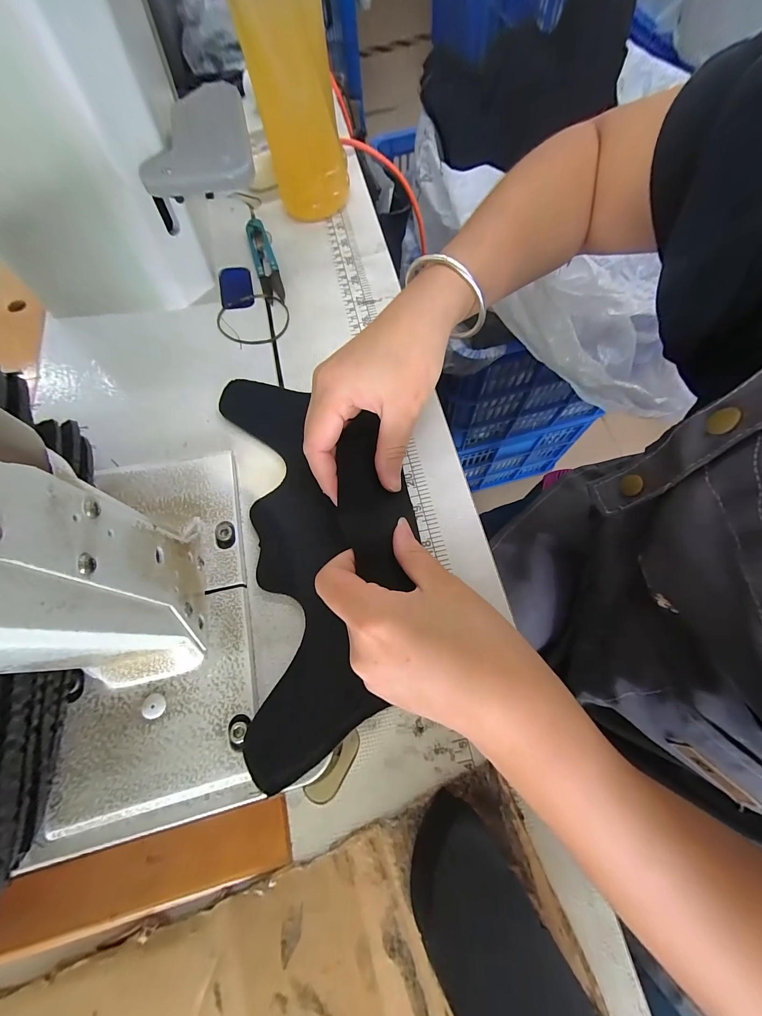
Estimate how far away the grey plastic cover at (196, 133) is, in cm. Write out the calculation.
Edges: (203, 85), (203, 195)
Actual size ≈ 7.5 cm
Apparent size = 195 - 85 = 110 px
Focal length ≈ 340 px
Depth = focal length · actual size / apparent size = 340 · 7.5 / 110 = 23.2 cm
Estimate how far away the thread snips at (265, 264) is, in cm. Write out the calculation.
Edges: (253, 214), (279, 301)
Actual size ≈ 8.5 cm
Apparent size = √((279 - 253)² + (301 - 214)²) = 91 px
Depth = focal length · actual size / apparent size = 340 · 8.5 / 91 = 31.8 cm
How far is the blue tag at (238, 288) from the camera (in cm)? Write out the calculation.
Edges: (236, 267), (236, 309)
Actual size ≈ 3.9 cm
Apparent size = 309 - 267 = 42 px
Depth = focal length · actual size / apparent size = 340 · 3.9 / 42 = 31.6 cm
